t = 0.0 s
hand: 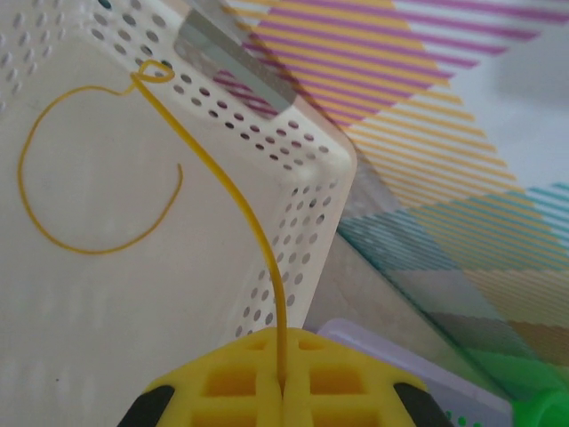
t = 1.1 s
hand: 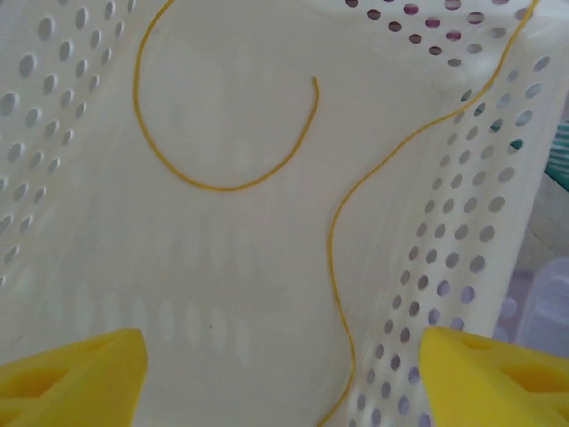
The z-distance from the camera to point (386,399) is 7.1 inches.
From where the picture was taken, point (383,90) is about 8.7 inches away.
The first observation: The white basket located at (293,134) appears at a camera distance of 9.8 inches.
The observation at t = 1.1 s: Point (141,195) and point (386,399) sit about 6.6 inches from each other.
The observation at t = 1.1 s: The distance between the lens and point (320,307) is 8.3 inches.
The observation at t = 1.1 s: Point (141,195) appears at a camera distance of 7.5 inches.
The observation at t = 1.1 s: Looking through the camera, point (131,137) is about 7.5 inches away.
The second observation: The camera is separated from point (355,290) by 8.5 inches.
